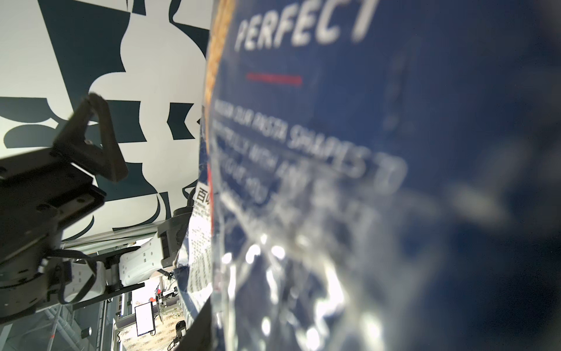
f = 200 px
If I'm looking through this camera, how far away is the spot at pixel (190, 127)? It's about 56 centimeters away.
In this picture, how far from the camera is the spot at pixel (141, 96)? About 47 centimeters from the camera.
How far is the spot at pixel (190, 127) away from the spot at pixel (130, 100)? Around 14 centimeters.
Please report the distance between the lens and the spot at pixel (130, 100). Close to 47 centimeters.
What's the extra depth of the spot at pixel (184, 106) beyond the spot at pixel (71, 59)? Roughly 14 centimeters farther from the camera.
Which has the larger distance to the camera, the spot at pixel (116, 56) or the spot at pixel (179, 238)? My answer is the spot at pixel (116, 56).
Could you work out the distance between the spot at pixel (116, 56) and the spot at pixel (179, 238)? I get 39 centimeters.
